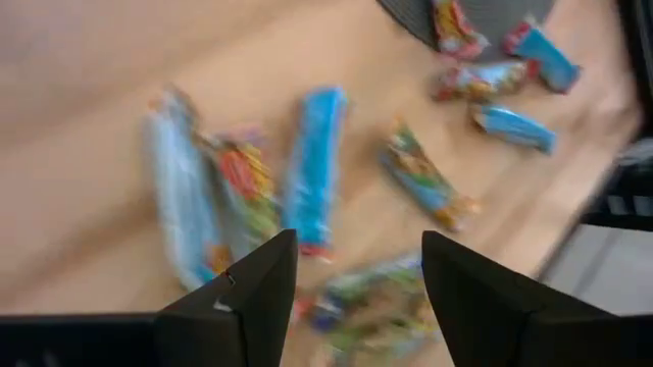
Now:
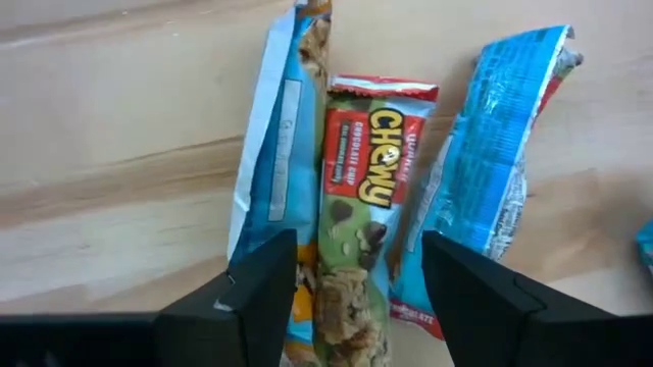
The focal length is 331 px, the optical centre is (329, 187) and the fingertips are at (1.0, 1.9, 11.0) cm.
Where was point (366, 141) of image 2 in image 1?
[248, 168]
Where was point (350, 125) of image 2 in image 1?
[235, 161]
